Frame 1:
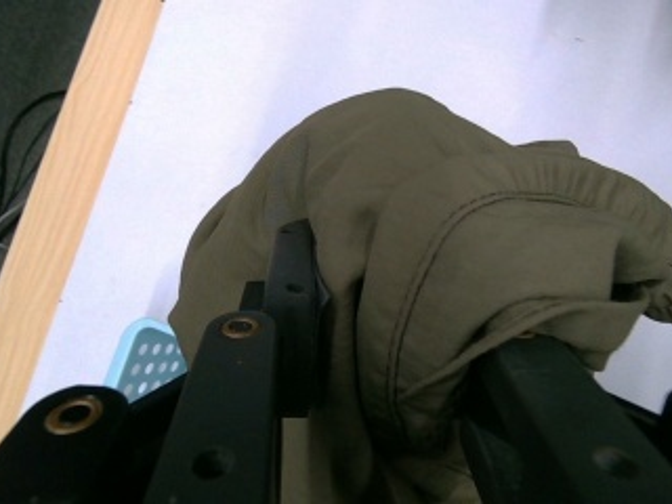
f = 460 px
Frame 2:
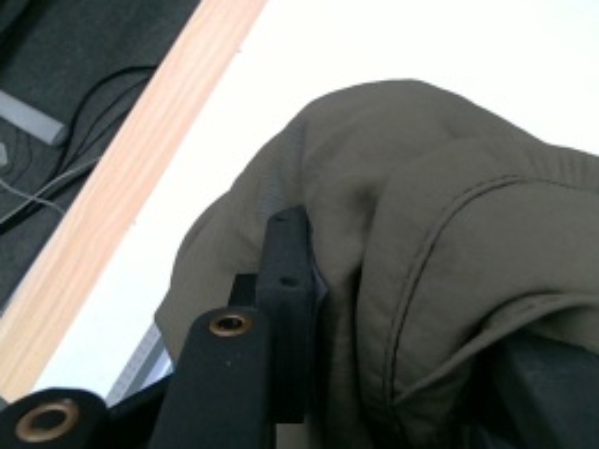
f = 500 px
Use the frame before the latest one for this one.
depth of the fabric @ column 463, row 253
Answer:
7.8 cm
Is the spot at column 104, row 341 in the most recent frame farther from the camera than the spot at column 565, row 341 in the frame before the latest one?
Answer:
Yes
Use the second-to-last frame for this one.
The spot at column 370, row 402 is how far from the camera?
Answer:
8.5 cm
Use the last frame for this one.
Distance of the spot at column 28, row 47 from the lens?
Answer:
160.4 cm
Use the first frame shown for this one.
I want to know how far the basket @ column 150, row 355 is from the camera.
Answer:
32.2 cm
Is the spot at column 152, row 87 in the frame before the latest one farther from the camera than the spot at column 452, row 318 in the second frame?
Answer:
Yes
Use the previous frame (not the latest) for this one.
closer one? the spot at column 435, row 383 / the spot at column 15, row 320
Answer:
The spot at column 435, row 383
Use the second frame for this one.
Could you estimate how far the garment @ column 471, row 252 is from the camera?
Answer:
7.5 cm
